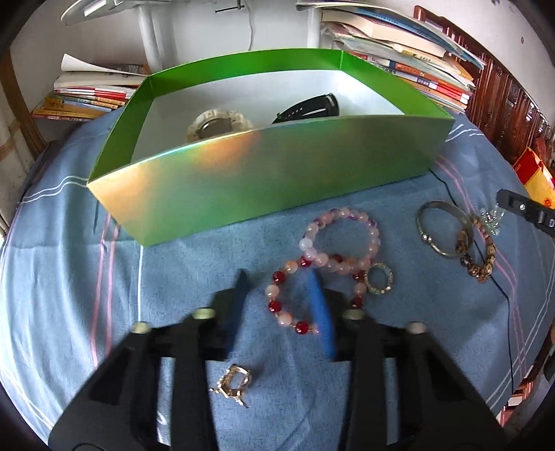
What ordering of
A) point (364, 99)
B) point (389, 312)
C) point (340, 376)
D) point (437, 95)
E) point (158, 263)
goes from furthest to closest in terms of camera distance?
point (437, 95)
point (364, 99)
point (158, 263)
point (389, 312)
point (340, 376)

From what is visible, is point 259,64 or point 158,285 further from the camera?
point 259,64

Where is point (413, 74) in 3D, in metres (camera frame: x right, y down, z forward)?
(0.234, -0.249, 0.244)

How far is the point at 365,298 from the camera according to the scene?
0.398 feet

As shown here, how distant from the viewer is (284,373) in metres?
0.097

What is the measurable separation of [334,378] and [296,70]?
335 mm

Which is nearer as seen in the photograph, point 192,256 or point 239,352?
point 239,352

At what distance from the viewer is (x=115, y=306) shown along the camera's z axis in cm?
11.3

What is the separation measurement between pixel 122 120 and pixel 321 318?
19.3 centimetres

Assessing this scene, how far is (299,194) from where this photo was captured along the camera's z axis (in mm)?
146

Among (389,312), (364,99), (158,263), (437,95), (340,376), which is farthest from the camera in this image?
(437,95)

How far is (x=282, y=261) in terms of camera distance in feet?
0.450

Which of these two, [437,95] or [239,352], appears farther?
[437,95]

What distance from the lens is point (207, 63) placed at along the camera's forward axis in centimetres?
20.0

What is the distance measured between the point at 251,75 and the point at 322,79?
0.106 meters

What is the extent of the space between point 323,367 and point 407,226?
0.406 feet

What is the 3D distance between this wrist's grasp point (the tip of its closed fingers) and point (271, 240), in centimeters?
2.6

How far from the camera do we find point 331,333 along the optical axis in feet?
0.231

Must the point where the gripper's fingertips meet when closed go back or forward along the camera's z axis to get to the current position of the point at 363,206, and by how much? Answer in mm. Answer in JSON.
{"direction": "forward", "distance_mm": 31}

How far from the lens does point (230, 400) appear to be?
0.086 metres

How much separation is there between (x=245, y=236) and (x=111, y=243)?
12.1 centimetres

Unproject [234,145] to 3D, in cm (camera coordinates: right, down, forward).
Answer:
(-2.0, -3.6, 9.6)

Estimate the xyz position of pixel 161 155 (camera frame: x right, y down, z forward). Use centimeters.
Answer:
(-5.4, -3.0, 8.6)

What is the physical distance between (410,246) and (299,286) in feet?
0.303

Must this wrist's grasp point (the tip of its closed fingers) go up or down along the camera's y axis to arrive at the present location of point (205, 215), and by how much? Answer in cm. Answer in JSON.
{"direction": "up", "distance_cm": 3.8}

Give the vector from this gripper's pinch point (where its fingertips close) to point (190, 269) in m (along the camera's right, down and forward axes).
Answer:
(-0.058, -0.001, 0.003)

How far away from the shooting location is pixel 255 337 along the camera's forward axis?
0.360 feet
